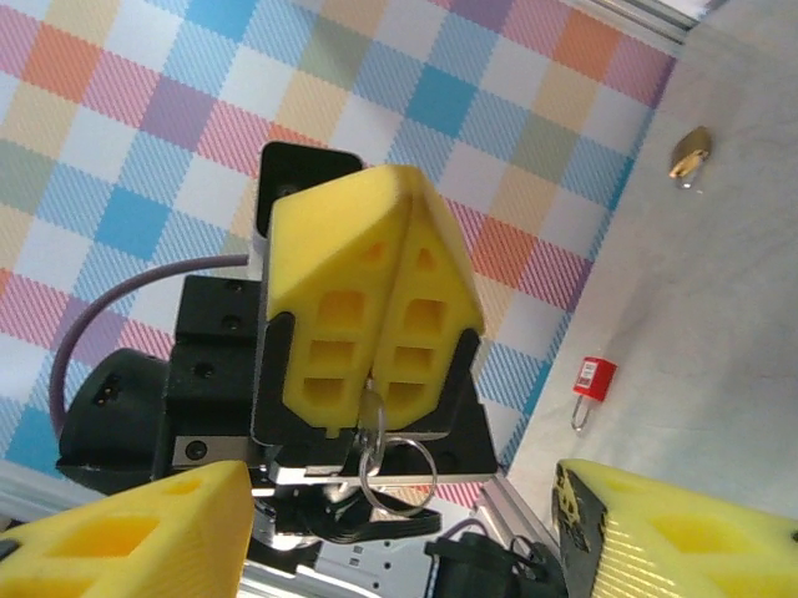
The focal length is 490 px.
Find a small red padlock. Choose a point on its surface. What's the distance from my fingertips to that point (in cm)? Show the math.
Where the fingertips would meet: at (401, 485), depth ≈ 9.3 cm
Small red padlock: at (596, 373), depth ≈ 55.2 cm
Ahead = object depth - fingertip depth = 55.2 - 9.3 = 45.9 cm
Right of the fingertips ≈ 22.8 cm
Down from the fingertips ≈ 4.7 cm
Total distance = √(ahead² + right² + down²) = √(45.9² + 22.8² + 4.7²) = 51.5 cm
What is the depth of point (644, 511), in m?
0.070
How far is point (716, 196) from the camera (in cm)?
50.1
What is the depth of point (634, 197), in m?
0.668
